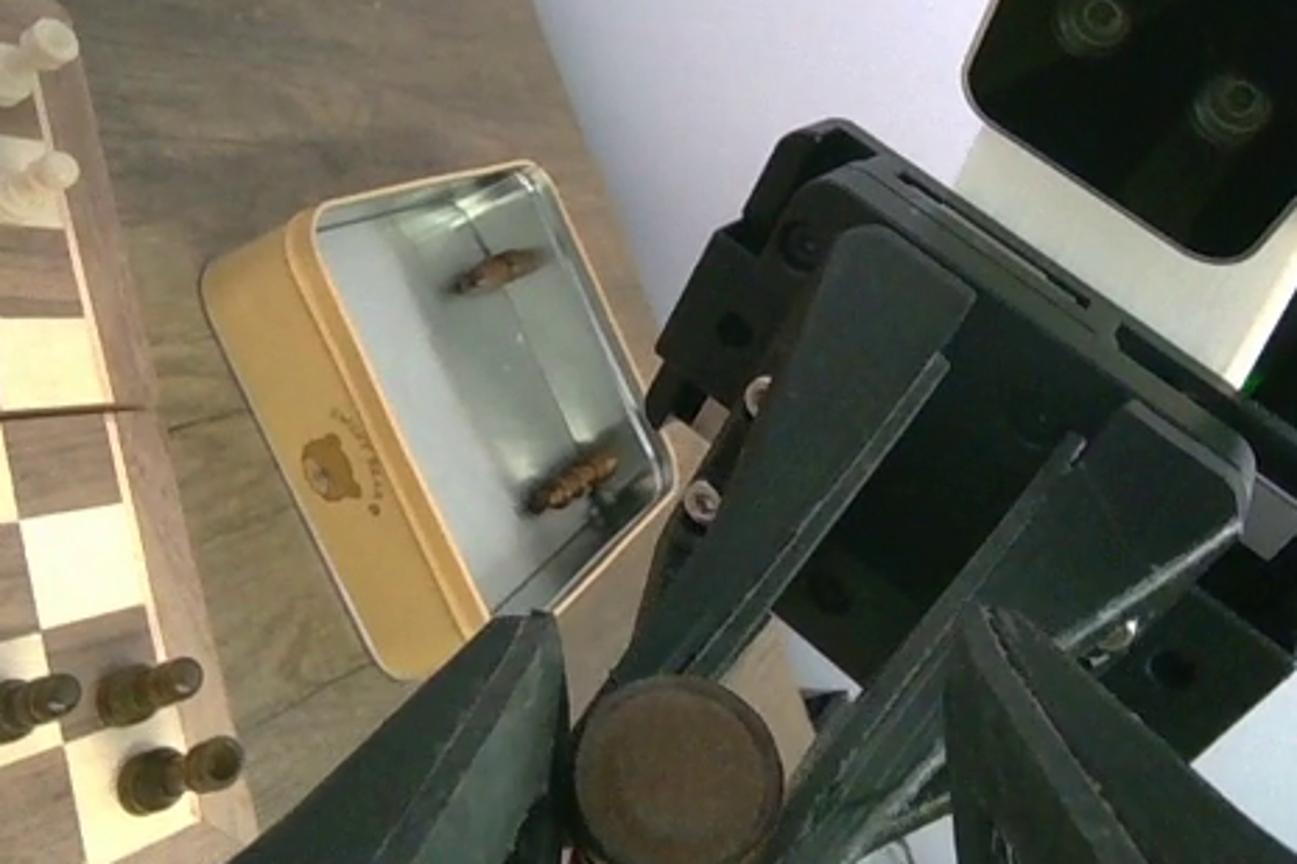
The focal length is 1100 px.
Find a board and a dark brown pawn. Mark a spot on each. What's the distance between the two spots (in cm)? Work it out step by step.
Board: at (18, 538), depth ≈ 29.2 cm
Dark brown pawn: at (135, 692), depth ≈ 29.2 cm
Offset in the image plane ≈ 5.2 cm
Depth offset = 29.2 − 29.2 = 0.0 cm
Straight-line distance = √(offset in the image plane² + depth offset²) = √(5.2² + 0.0²) = 5.2 cm
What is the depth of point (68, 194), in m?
0.344
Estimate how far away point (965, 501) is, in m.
0.156
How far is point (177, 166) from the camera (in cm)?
41.9
